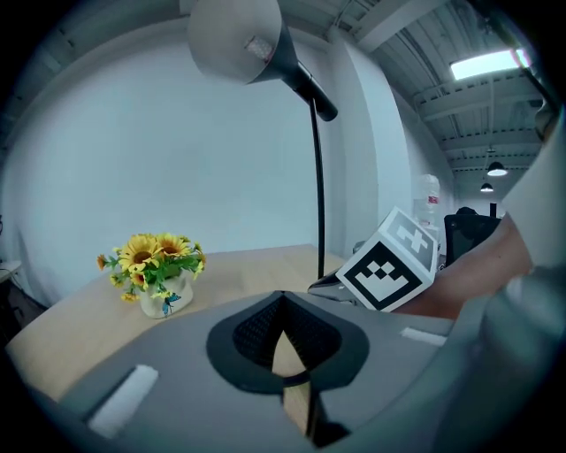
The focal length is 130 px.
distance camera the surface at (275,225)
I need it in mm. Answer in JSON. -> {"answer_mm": 743}
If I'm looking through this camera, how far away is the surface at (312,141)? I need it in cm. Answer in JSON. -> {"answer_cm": 76.5}
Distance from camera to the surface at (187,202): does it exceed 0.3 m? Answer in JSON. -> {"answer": true}
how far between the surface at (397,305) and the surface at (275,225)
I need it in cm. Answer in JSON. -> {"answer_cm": 67.8}
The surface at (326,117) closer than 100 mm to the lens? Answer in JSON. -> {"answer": false}
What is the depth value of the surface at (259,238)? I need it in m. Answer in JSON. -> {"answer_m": 0.720}
